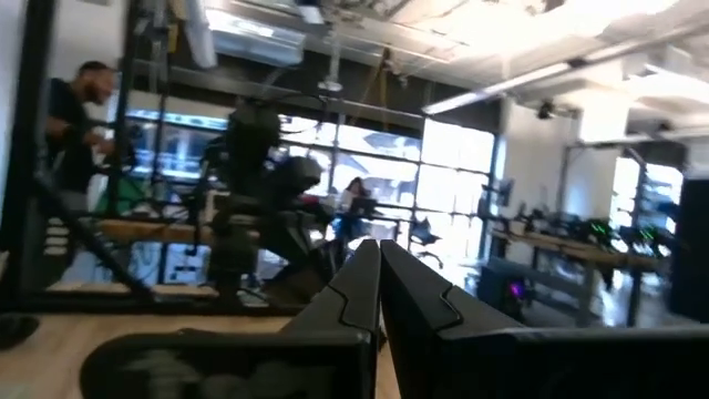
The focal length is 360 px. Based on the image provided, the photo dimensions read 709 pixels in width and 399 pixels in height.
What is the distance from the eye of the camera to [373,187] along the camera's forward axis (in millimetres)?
4982

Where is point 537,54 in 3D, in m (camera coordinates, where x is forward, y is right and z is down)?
(4.073, 2.094, -1.610)

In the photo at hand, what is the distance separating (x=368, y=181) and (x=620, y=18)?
3.140 m

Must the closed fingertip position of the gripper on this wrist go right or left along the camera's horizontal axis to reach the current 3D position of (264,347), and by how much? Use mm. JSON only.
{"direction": "left", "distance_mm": 19}

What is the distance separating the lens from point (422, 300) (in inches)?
2.81

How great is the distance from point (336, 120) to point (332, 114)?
0.084m

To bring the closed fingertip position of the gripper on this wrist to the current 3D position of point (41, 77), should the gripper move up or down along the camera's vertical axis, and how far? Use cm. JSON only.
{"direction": "up", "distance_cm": 23.0}

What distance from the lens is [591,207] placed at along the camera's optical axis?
15.510ft

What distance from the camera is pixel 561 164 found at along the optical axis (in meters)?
5.006

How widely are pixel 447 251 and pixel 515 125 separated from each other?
2.081 metres

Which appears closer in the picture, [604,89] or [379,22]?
[379,22]

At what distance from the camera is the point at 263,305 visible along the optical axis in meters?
0.756

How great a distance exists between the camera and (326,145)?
4799mm

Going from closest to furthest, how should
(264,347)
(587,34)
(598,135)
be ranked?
(264,347), (587,34), (598,135)

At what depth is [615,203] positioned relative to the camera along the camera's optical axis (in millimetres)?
4605

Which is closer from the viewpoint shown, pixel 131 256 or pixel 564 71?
pixel 131 256

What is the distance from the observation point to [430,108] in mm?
5098

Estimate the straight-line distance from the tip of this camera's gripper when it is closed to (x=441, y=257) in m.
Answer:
5.336

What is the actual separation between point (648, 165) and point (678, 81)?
1193 mm

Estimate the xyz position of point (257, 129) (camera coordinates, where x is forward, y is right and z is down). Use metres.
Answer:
(0.451, -0.120, -0.084)

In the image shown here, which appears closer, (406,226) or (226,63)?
(226,63)

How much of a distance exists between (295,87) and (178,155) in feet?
5.384

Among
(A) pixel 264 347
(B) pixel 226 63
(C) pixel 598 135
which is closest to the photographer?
(A) pixel 264 347

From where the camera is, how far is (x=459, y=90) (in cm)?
528.2

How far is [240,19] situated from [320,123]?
61.06 inches

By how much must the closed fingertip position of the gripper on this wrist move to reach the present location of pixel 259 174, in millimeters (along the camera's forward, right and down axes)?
(375, -136, -48)

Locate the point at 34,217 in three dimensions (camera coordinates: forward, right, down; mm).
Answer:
(640, -570, 38)
